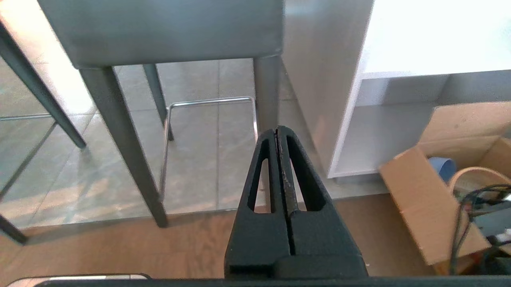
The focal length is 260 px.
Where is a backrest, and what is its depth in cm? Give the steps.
Pixel: (114, 32)
Edges: (56, 34), (282, 34)
Apparent size = 282 − 56 = 226 px
Physical size ≈ 36.3 cm
Distance from the camera = focal length × physical size / apparent size = 260 × 36.3 / 226 = 41.8 cm
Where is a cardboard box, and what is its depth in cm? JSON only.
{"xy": [465, 128], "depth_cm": 69.8}
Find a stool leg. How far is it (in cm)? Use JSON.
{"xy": [100, 79], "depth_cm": 46.8}
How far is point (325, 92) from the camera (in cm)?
74.5
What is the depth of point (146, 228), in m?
0.791
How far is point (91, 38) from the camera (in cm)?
41.1
